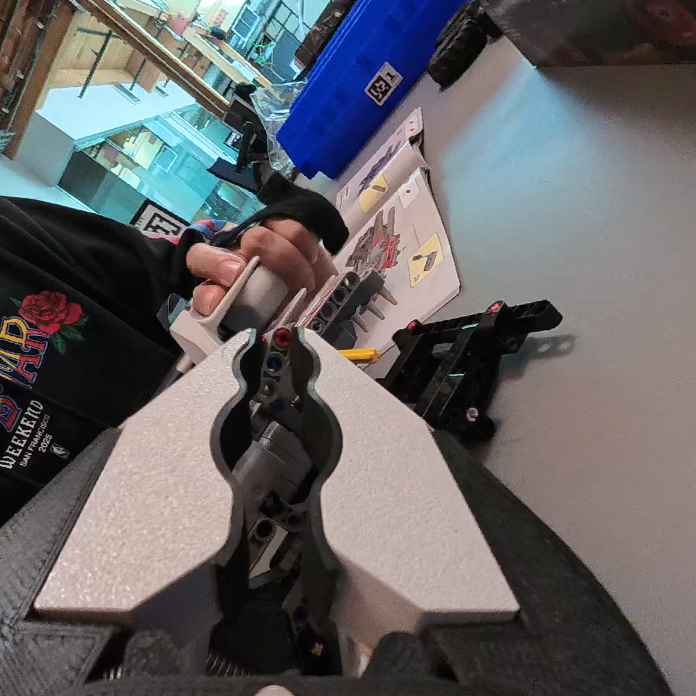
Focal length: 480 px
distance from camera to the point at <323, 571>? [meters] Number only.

0.069

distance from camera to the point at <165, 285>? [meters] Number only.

0.487

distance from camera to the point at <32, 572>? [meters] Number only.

0.059

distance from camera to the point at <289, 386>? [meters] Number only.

0.175

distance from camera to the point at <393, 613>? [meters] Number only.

0.064

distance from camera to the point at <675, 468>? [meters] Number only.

0.131

